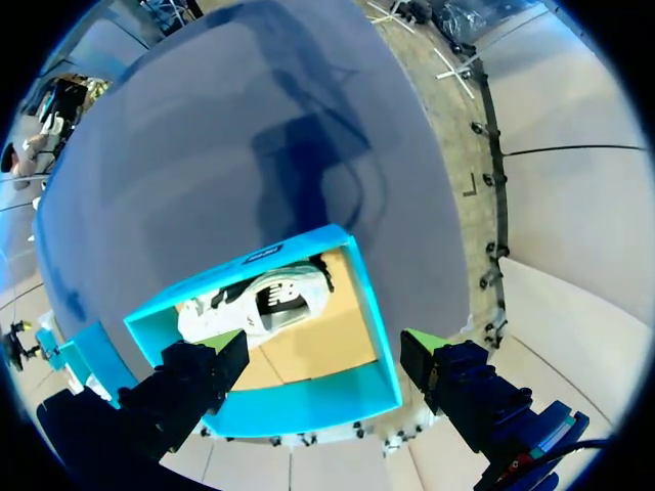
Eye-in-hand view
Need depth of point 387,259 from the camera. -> 368 mm
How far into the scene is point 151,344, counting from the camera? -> 255 mm
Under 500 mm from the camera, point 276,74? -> yes
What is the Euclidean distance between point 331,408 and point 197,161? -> 503 mm
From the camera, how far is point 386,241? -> 362 mm
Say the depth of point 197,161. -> 310 mm
